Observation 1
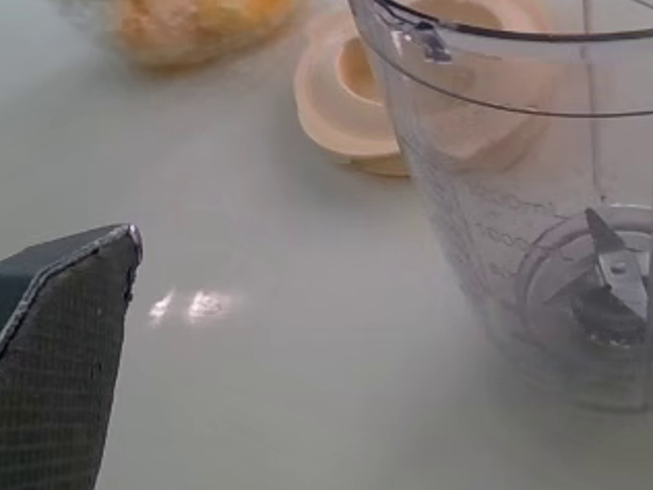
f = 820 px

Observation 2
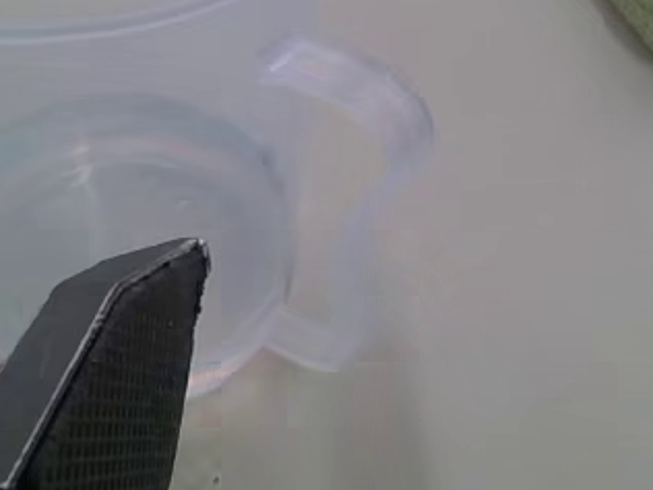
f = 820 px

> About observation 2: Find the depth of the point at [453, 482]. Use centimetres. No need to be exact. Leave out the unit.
18
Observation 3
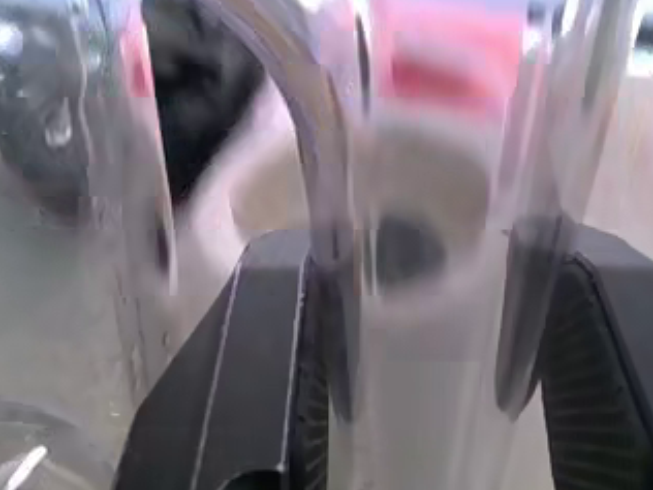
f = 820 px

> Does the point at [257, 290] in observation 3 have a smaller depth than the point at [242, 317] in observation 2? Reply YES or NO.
YES
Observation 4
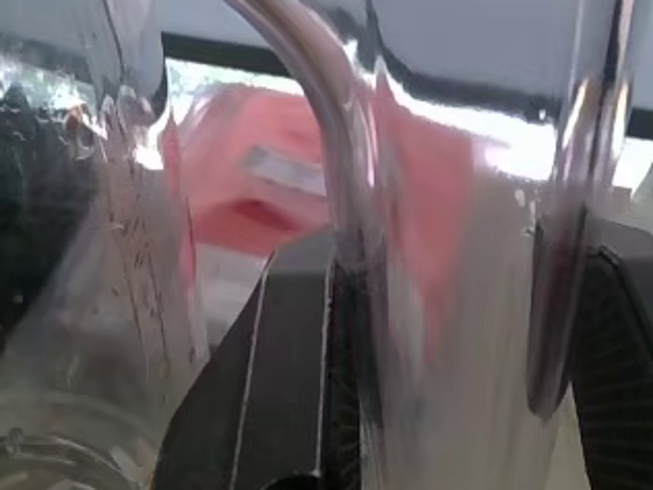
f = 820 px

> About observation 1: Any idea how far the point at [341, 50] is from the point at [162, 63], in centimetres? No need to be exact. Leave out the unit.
11
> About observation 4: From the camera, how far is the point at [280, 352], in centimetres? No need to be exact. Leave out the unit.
7
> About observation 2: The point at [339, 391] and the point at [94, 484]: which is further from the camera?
point at [339, 391]
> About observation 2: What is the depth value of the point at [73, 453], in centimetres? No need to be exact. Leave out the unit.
6
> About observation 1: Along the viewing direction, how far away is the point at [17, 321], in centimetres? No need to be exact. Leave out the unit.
7
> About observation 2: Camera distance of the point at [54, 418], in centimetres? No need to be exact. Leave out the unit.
6
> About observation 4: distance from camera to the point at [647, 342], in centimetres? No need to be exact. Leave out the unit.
7
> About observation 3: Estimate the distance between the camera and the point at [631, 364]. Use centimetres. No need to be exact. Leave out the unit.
7
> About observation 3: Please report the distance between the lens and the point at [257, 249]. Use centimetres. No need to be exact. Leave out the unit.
8
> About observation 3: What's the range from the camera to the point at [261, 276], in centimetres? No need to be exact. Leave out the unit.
8
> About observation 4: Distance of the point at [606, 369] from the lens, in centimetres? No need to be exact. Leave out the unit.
7
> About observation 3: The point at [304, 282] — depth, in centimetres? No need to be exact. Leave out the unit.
8
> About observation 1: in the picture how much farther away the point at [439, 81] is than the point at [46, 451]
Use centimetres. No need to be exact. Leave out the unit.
9
